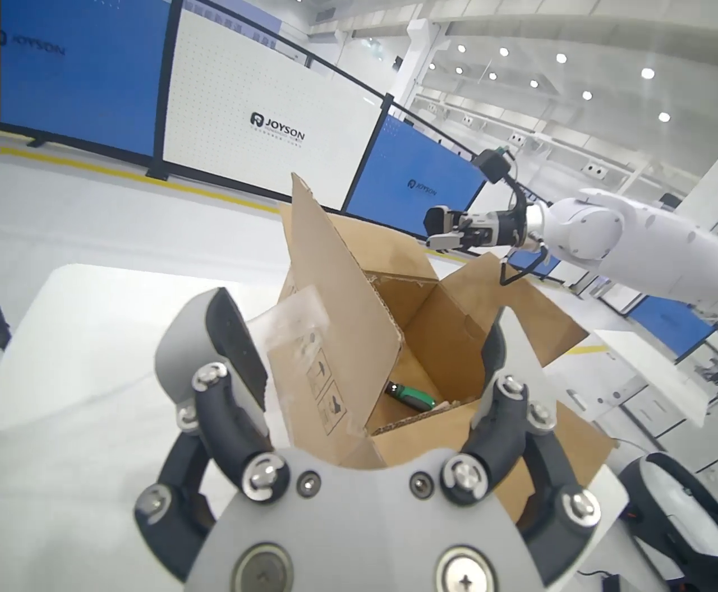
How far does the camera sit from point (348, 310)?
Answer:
0.20 meters
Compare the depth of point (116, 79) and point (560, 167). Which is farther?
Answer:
point (560, 167)
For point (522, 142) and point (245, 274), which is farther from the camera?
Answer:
point (522, 142)
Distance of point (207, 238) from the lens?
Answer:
1.63 meters
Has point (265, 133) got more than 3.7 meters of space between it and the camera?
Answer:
no
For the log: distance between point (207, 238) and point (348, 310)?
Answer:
1.77 meters
